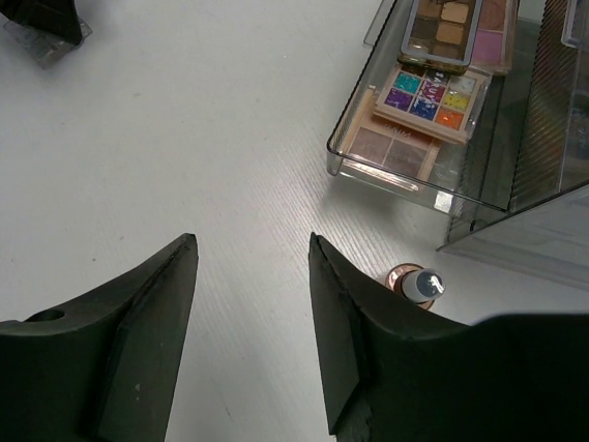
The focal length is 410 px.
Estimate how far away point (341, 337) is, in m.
0.087
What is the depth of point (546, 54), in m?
0.252
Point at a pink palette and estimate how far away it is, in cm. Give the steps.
Position in the image: (495, 33)
Edges: (480, 15), (515, 19)
Span in pixels = sqrt((515 - 480)^2 + (19 - 15)^2) = 35 px
Actual span ≈ 2.8 cm
Distance = focal length * actual span / span in pixels = 410 * 2.8 / 35 = 32.8 cm
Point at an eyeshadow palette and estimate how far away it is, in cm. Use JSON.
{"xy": [438, 42], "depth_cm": 31.0}
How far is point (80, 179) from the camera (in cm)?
38.1
